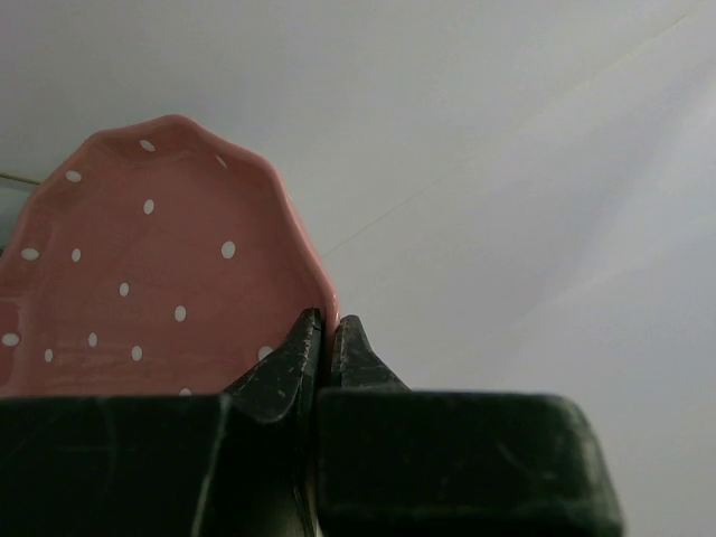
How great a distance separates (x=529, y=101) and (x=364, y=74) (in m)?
0.356

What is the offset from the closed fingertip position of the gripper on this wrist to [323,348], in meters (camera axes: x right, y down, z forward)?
(-0.001, 0.003, -0.035)

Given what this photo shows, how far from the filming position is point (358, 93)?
0.341 m

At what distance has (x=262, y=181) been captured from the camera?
6.58 inches

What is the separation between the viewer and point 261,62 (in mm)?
258

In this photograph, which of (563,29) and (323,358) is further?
(563,29)

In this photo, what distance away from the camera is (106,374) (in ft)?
0.683

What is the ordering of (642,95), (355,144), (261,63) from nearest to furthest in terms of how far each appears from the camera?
(261,63) < (355,144) < (642,95)

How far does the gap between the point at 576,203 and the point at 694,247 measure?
16.0 cm

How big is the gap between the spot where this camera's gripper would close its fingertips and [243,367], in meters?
0.048

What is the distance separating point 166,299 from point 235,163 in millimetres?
71

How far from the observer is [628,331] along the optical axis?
0.614 meters

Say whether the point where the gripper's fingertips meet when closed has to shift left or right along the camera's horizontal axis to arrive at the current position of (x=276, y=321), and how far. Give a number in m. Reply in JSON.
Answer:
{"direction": "left", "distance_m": 0.022}

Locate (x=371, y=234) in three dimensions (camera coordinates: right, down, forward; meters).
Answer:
(0.036, -0.062, 0.710)

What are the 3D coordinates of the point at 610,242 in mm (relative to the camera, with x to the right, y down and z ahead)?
(371, -44, 620)

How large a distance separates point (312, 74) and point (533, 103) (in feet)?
1.369

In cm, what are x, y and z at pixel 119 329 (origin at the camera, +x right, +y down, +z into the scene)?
(-11.0, 2.7, 20.8)

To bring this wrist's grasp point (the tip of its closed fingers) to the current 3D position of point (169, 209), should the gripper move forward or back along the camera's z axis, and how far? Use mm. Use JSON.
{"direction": "forward", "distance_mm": 50}

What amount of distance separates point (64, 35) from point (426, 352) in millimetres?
603

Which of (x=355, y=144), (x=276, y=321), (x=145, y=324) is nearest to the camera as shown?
(x=276, y=321)

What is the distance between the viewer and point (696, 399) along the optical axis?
588 millimetres

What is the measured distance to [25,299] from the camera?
225 millimetres

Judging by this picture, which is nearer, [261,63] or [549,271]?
[261,63]

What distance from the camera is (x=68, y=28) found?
0.182 metres

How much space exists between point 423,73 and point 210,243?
0.267 m

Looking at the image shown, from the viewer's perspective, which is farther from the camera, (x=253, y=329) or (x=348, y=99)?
(x=348, y=99)

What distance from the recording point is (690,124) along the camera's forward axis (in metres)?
0.591
